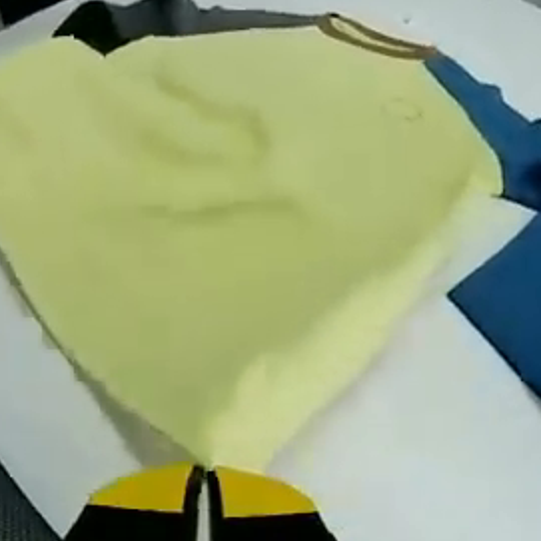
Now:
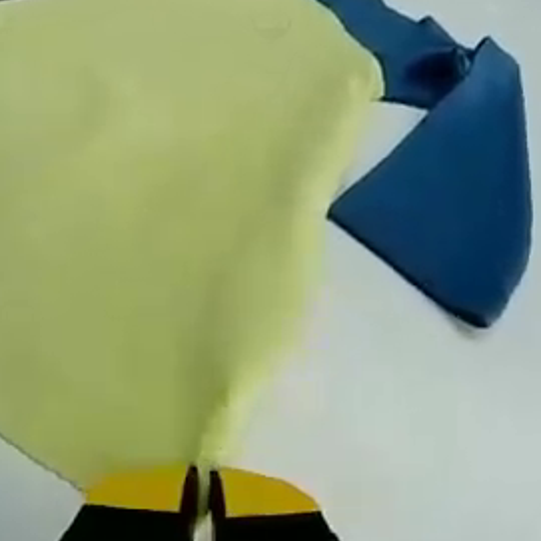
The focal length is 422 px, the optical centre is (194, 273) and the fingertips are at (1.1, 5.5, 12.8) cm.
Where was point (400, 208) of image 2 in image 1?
[505, 297]
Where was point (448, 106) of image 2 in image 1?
out of view
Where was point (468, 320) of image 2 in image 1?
out of view
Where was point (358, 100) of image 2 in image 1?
[478, 194]
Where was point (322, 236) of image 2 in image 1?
[434, 305]
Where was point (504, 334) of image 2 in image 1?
out of view
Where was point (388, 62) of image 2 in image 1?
[507, 163]
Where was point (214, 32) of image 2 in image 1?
[356, 109]
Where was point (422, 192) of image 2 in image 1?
[524, 286]
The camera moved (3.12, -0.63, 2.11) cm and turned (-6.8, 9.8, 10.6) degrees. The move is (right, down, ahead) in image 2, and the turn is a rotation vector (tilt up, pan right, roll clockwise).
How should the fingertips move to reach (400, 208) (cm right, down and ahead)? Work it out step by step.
Match in image 1: (505, 297)
Lens distortion: too large to triangulate
Depth by eye ~ 17.6 cm
Right of the camera ~ 9.5 cm
Down from the camera ~ -3.0 cm
Offset = (right, down, depth) - fingertips = (9.5, -3.0, 17.6) - (1.1, 5.5, 12.8) = (8.4, -8.5, 4.8) cm
If I closed now, would that point be between the fingertips? no
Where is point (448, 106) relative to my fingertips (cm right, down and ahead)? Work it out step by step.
Match in image 1: out of view, so can't triangulate
Depth by eye ~ 20.0 cm
Right of the camera ~ 14.8 cm
Down from the camera ~ -9.7 cm
Offset = (right, down, depth) - fingertips = (14.8, -9.7, 20.0) - (1.1, 5.5, 12.8) = (13.7, -15.2, 7.2) cm
If I closed now, would that point be between the fingertips? no
